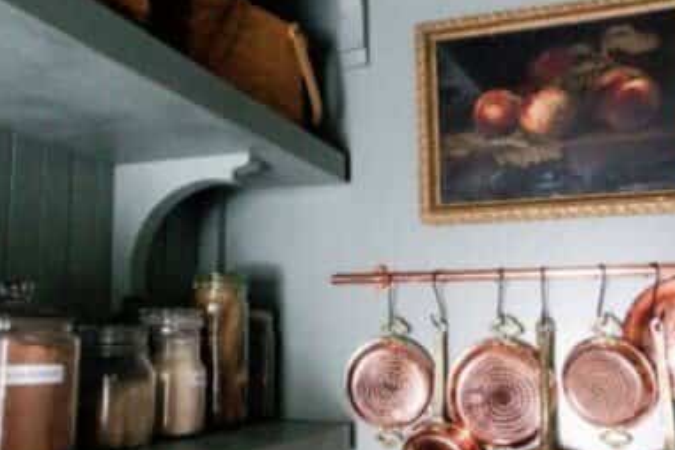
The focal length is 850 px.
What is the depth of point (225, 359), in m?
1.10
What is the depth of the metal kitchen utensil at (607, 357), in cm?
105.7
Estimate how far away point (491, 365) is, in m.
1.11
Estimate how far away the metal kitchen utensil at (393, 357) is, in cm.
117.9
